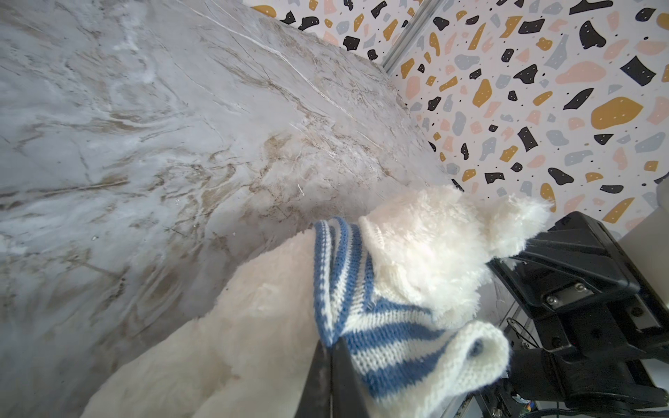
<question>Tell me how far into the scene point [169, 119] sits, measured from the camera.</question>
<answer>26.0 cm</answer>
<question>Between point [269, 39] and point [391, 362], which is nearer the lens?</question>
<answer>Point [391, 362]</answer>
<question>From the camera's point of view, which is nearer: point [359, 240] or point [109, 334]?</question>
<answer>Point [359, 240]</answer>
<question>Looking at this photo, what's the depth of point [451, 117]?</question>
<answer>68.4 cm</answer>
